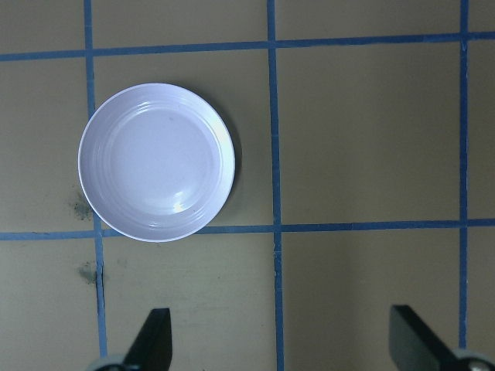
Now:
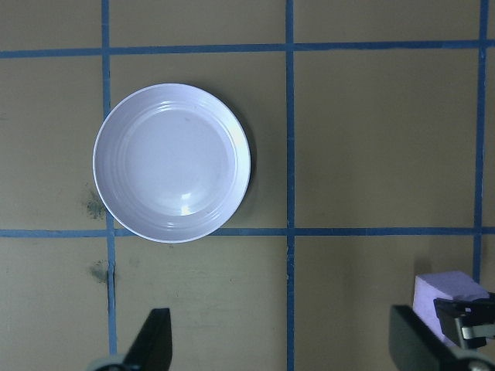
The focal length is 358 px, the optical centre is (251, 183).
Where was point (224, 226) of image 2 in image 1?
[210, 224]
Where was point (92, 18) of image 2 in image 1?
[75, 21]
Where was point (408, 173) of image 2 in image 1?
[393, 167]
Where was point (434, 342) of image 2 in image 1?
on the gripper
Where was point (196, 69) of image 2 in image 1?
[180, 69]
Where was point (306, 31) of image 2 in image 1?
[288, 28]
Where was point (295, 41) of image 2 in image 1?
[277, 38]
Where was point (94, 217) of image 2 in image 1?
[82, 218]
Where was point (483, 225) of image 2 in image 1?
[468, 217]
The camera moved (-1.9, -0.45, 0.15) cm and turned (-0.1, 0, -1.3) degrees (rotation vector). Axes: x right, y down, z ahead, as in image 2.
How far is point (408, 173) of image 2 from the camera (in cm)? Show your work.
Same point in image 1: (393, 167)
Lens distortion: small
Without the rotation = (393, 167) rotated by (0.1, 0, 1.3) degrees = (393, 170)
Shift in x = 393 - 408 = -15 px
Pixels from centre = 393 - 251 = 142 px
Depth = (focal length · move right - pixels from centre · move ahead) / shift = (358 · (-1.9) - 142 · 0.15) / (-15) = (-680.2 - 21.3) / (-15) = -701.5 / (-15) = 46.8 cm
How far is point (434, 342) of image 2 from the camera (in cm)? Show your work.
Same point in image 1: it moves with the camera, so can't triangulate
Depth ≈ 11.6 cm
